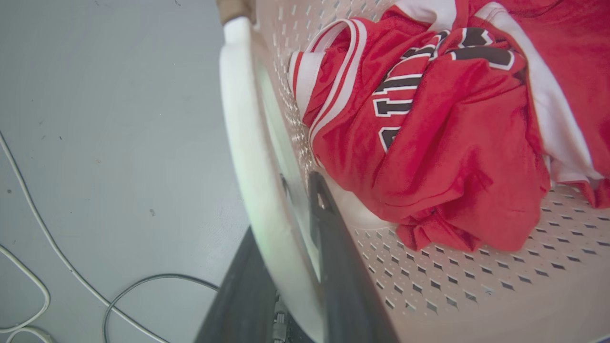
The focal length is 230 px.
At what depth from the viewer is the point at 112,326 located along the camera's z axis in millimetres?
473

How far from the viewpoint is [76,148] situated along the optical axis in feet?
1.496

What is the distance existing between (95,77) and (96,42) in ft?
0.235

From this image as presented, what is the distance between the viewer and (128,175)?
458mm

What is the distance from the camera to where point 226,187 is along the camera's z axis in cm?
46.1

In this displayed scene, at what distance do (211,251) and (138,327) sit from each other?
0.238 m

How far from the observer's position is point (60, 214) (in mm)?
458

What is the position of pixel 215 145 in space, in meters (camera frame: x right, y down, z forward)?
(-0.174, -0.035, 0.460)

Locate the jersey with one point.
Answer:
[428, 142]

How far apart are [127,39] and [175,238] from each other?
1.345 ft

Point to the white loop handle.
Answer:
[243, 142]

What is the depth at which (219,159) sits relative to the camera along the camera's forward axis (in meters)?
0.460

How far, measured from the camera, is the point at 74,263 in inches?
18.23

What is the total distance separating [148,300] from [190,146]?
33.7 cm

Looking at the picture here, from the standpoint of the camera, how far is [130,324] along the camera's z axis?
47.5cm

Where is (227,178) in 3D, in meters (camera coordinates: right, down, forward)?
(-0.152, 0.030, 0.460)
